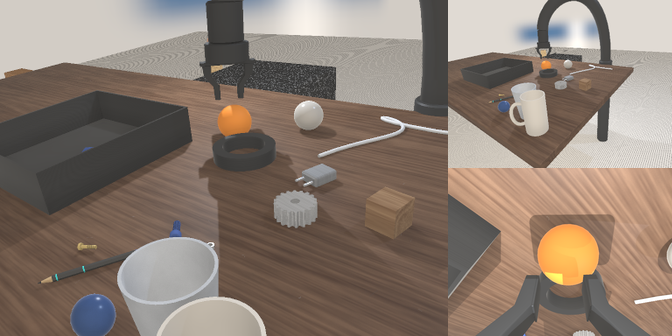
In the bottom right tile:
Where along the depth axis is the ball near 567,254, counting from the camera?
0.114 m
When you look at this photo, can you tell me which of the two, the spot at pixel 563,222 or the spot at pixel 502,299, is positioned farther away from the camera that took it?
the spot at pixel 502,299
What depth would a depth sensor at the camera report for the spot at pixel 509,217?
0.159 m
